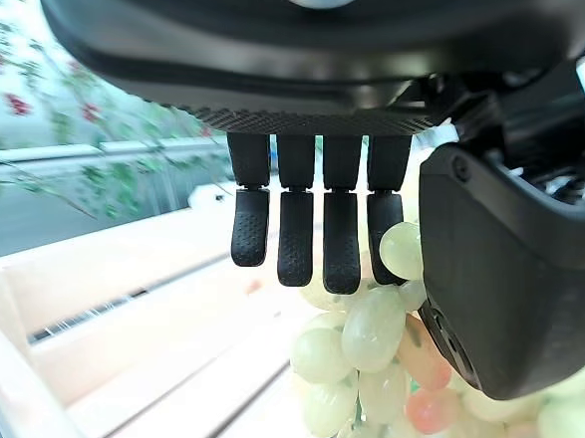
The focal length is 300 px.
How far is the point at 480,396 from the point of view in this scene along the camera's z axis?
0.113m

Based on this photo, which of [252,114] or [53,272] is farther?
[53,272]

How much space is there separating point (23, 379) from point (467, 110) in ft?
0.686

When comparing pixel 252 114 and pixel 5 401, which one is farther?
pixel 5 401

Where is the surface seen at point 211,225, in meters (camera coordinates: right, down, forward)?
(-0.094, 0.008, 0.363)

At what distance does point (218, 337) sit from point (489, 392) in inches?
11.64

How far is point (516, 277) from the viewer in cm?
5.5

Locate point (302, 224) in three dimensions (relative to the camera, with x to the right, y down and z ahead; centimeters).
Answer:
(0.5, 0.2, 13.0)

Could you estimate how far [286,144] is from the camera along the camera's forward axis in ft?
0.398

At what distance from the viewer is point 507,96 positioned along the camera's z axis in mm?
52

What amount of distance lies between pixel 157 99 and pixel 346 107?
3.8 centimetres

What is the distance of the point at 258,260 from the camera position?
12.5cm

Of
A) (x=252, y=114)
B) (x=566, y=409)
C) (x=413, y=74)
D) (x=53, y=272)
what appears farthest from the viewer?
(x=53, y=272)

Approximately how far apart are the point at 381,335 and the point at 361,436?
0.156ft

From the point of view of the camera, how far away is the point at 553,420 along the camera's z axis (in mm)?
107

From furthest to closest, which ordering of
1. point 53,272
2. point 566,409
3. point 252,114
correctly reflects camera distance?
point 53,272 → point 566,409 → point 252,114

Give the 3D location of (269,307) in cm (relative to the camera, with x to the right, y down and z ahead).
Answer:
(-2.7, 10.7, 36.8)

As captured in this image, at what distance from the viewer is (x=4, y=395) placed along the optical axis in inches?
5.37

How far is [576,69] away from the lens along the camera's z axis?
50mm

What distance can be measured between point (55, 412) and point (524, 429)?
0.645ft

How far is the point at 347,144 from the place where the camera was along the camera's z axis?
11.6 centimetres

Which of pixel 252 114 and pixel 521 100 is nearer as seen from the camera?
pixel 521 100

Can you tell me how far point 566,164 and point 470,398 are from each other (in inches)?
4.10
